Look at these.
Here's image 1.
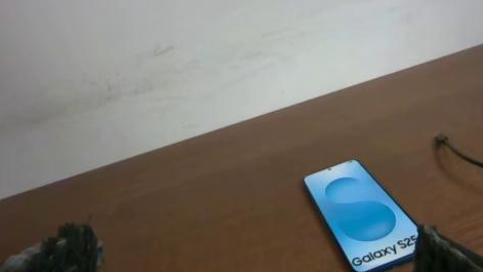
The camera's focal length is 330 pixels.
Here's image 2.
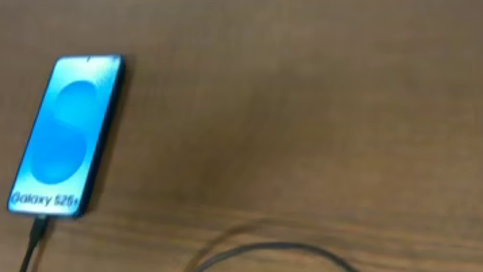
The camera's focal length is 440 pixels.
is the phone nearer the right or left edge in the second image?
left
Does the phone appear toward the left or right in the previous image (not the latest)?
right
